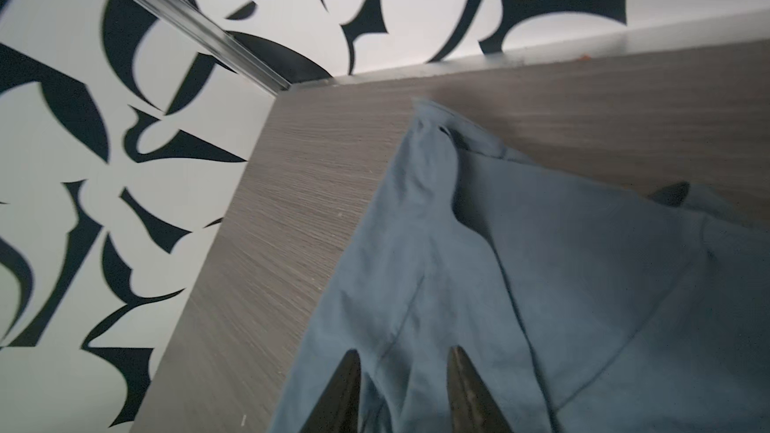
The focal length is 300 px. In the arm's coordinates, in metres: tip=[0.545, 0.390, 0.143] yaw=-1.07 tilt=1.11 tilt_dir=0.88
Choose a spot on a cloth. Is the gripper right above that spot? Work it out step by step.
Cloth: at (648, 326)
Where the gripper would land: (517, 363)
Offset right in the picture ≈ 0.068 m
Offset up in the picture ≈ 0.014 m
Picture right, in the arm's axes = (cos(yaw), sin(yaw)) = (cos(-1.07), sin(-1.07)) = (0.480, -0.877)
Picture up, in the arm's axes = (-sin(yaw), cos(yaw)) = (0.877, 0.480)
Move = offset right · picture right + offset up · picture up = 0.068 · (0.480, -0.877) + 0.014 · (0.877, 0.480) = (0.045, -0.053) m
Target = tip + move = (0.545, 0.390) + (0.045, -0.053) = (0.590, 0.337) m
Distance to move = √(0.045² + (-0.053)²) = 0.070 m
Lined up (within 0.02 m)? 0.070 ≥ 0.02, so no
